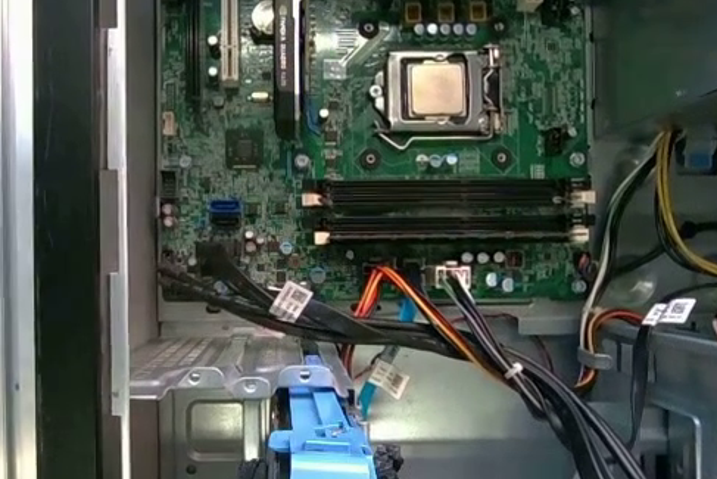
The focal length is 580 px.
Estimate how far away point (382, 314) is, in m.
0.307
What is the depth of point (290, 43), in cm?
26.0
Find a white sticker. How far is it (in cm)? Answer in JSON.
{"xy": [293, 295], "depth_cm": 26.0}
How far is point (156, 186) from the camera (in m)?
0.325
